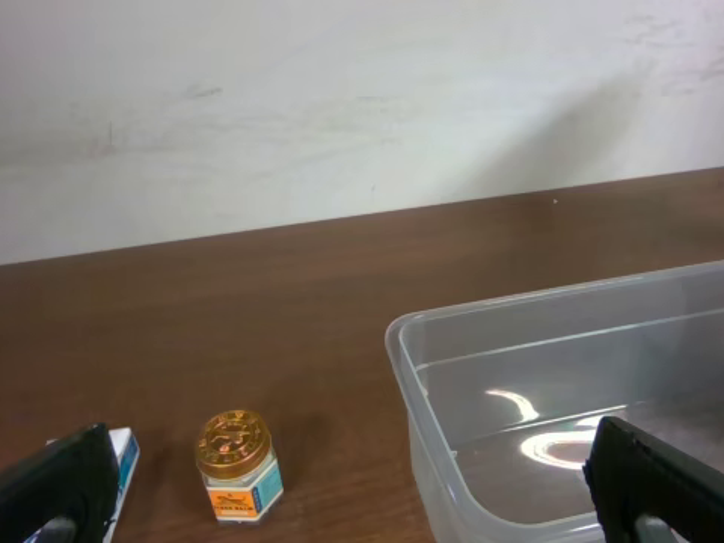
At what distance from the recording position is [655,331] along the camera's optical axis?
11.64 inches

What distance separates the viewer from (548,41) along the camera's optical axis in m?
0.58

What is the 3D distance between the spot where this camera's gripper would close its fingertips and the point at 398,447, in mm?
228

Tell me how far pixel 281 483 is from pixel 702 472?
0.847 feet

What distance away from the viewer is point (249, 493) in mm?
253

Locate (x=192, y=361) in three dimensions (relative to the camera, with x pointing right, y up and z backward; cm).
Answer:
(-13.8, -7.3, -39.6)

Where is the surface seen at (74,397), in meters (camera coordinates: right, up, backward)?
(-0.218, -0.095, -0.366)

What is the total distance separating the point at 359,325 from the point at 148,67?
14.05 inches

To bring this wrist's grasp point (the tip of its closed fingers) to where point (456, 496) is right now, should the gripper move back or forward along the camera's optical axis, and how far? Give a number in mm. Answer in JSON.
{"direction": "forward", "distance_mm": 74}

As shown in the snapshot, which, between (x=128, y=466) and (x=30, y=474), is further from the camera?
(x=128, y=466)

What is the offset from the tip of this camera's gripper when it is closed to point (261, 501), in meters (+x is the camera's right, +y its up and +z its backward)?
(-0.052, -0.090, -0.166)

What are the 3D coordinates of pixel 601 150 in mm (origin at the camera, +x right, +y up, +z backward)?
(324, 164, -663)

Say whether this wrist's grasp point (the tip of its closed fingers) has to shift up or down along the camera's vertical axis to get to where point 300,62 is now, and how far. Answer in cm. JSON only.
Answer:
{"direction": "up", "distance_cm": 26.6}

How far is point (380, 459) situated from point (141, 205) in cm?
43.5

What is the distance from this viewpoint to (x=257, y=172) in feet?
1.93

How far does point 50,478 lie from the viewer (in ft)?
0.24

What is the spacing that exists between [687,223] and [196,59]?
0.58 metres

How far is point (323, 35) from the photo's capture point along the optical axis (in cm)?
53.4

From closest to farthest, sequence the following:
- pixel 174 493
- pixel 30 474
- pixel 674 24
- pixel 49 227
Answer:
pixel 30 474 → pixel 174 493 → pixel 49 227 → pixel 674 24

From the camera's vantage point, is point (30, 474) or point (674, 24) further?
point (674, 24)

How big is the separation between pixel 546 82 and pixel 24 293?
0.65m

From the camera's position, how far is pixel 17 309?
1.583 ft

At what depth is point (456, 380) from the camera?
0.28 metres

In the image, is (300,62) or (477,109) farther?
(477,109)

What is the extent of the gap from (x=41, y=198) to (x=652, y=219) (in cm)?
70.9

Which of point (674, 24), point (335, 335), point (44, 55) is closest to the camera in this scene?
point (335, 335)

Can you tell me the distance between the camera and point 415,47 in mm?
558
